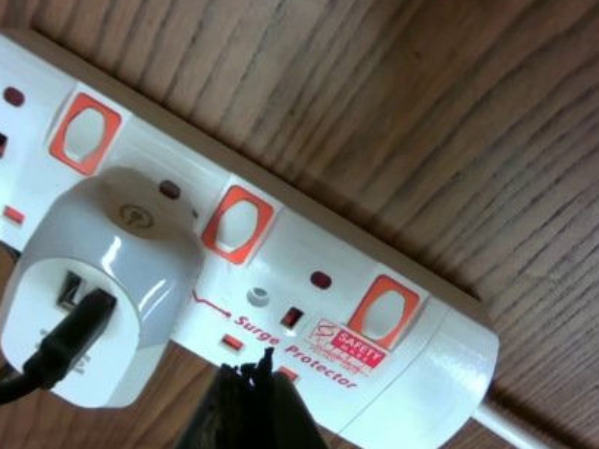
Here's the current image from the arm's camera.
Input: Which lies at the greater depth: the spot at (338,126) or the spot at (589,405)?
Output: spot at (589,405)
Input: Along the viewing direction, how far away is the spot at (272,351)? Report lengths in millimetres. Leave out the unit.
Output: 162
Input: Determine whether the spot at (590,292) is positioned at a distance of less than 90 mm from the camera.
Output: nope
